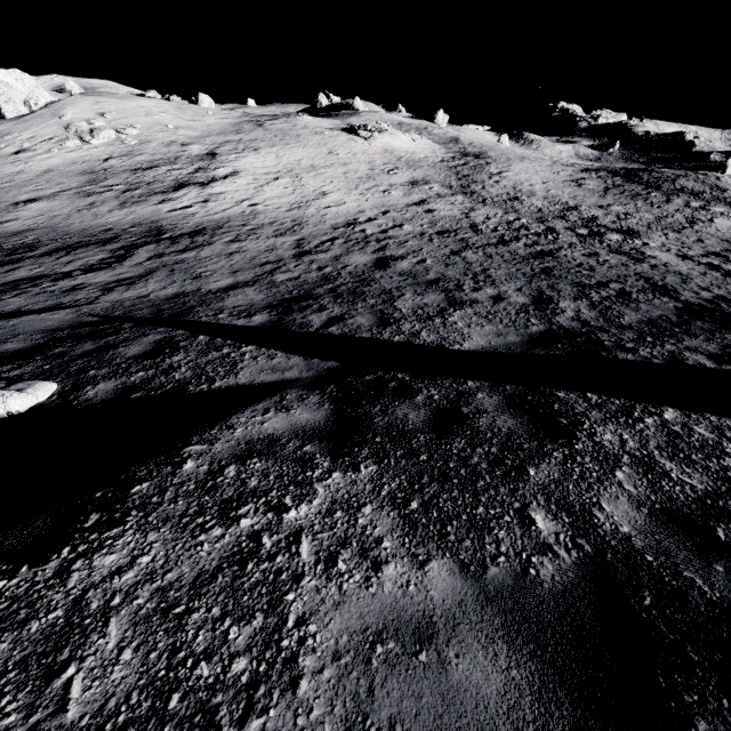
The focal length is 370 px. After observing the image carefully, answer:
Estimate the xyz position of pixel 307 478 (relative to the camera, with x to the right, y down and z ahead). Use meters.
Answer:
(-0.46, 0.91, 2.95)

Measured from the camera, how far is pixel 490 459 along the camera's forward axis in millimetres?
3252

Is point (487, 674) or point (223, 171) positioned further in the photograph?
point (223, 171)

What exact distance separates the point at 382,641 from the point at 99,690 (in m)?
1.17

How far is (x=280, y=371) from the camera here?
216 inches

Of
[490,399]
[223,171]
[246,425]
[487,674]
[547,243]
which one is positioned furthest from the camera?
[223,171]

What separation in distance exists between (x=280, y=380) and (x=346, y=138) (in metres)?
36.6

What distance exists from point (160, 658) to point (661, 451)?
4085 mm

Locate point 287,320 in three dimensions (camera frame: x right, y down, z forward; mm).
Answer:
(-1641, -947, 7668)

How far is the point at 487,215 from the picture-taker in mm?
19984

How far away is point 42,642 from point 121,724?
577mm

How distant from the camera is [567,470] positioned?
309 centimetres

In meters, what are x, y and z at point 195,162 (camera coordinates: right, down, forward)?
(-11.77, -14.07, 25.36)

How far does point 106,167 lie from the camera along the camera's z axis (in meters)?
23.5

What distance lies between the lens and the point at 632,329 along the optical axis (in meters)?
7.23

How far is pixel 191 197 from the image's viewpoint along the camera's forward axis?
791 inches

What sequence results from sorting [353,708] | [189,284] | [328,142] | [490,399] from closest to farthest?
[353,708]
[490,399]
[189,284]
[328,142]

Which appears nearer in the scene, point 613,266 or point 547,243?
point 613,266

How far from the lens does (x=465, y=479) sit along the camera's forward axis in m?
3.01

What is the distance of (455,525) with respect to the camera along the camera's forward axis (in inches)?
99.7

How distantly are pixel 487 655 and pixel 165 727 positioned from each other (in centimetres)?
136

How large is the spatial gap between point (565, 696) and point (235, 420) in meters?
3.24

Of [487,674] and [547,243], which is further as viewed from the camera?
[547,243]
